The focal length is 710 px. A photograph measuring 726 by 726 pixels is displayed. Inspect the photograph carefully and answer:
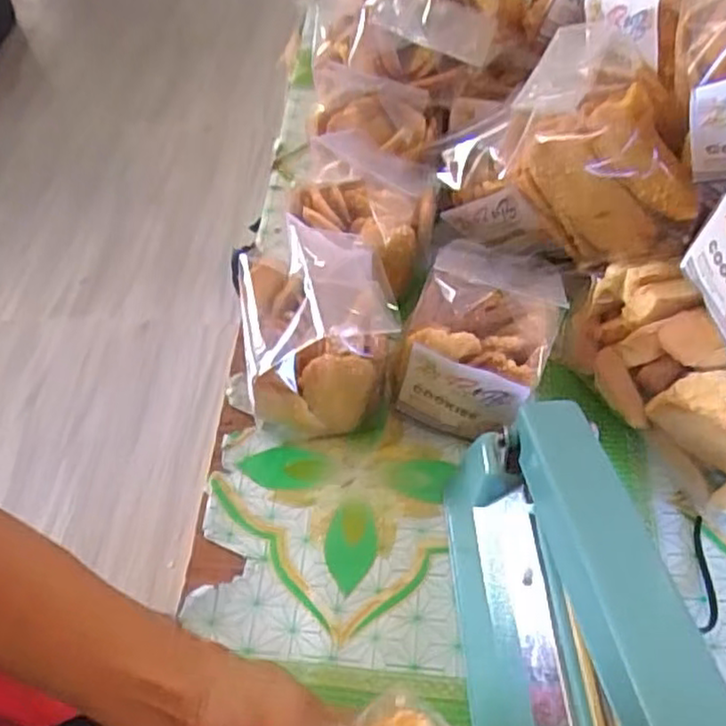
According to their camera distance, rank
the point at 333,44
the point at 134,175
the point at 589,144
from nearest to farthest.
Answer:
the point at 589,144, the point at 333,44, the point at 134,175

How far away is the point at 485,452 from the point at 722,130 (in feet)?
0.646

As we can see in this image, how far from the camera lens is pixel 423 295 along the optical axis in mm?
418

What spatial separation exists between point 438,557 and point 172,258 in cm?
124.9

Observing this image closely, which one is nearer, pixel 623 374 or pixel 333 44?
pixel 623 374

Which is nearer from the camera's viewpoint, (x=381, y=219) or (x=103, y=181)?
(x=381, y=219)

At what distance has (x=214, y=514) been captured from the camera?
16.57 inches

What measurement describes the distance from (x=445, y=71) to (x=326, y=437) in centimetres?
26.2

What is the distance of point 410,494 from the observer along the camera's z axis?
433mm

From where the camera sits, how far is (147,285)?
147.6 centimetres

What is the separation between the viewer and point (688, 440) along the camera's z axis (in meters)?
0.397

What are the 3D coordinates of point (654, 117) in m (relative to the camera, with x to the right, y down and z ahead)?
(0.161, -0.136, 0.391)

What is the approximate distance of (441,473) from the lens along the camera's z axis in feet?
1.436

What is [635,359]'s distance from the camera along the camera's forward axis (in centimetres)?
42.0

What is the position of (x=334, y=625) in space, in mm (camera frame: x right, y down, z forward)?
(-16, 144, 388)

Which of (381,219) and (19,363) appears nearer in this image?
(381,219)

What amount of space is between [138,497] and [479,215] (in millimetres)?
844

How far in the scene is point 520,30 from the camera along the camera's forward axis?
0.491 metres

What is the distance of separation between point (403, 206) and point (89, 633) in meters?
0.298

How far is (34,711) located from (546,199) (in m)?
0.395

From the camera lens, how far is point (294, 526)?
416 millimetres

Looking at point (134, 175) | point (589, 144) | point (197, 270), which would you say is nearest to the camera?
point (589, 144)

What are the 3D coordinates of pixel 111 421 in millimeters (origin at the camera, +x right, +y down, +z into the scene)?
(-439, 102, 1233)
